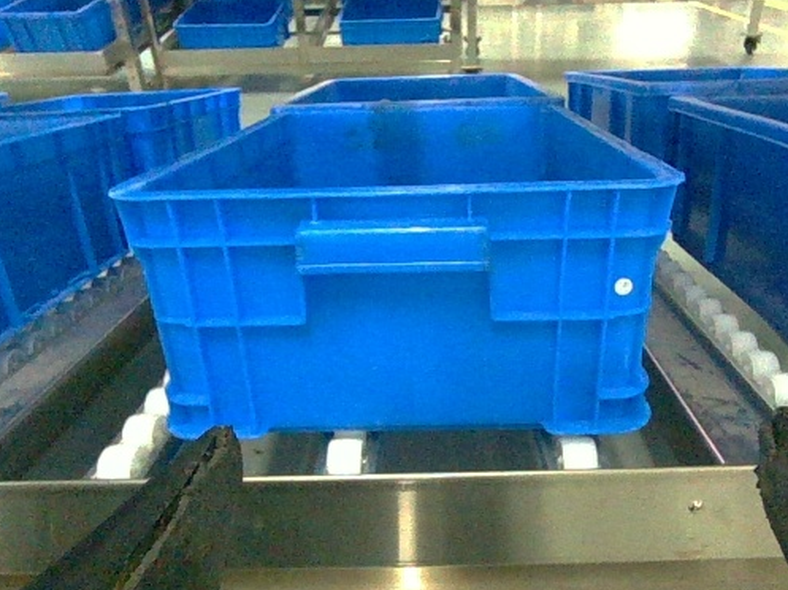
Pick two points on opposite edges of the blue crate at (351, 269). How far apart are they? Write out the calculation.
Physical span ≈ 28.7 cm
Opposite edges: (147, 272), (653, 267)
Span in the image = √((653 − 147)² + (272 − 267)²) = 506 px
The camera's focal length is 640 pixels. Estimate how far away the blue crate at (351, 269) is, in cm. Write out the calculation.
Distance from the camera = focal length × physical span / span in the image = 640 × 28.7 / 506 = 36.3 cm
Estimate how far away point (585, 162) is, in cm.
55.2
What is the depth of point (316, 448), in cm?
43.3
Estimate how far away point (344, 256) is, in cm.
33.7
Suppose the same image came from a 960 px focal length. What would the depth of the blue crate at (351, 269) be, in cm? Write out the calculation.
Distance from the camera = focal length × physical span / span in the image = 960 × 28.7 / 506 = 54.5 cm
